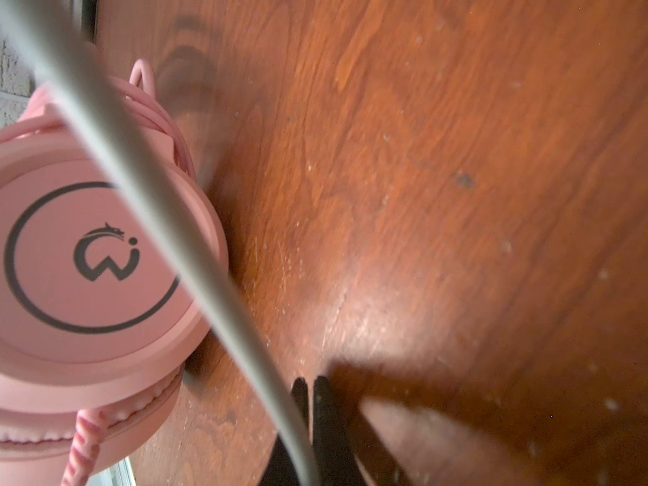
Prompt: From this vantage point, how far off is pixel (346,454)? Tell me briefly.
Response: The distance between the lens and pixel (346,454) is 6.4 centimetres.

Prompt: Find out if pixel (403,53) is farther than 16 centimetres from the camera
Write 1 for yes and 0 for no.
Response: 0

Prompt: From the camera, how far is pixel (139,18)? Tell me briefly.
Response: The estimated depth of pixel (139,18) from the camera is 23.2 centimetres.

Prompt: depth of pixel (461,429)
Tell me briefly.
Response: In camera coordinates, pixel (461,429) has a depth of 7.0 centimetres.

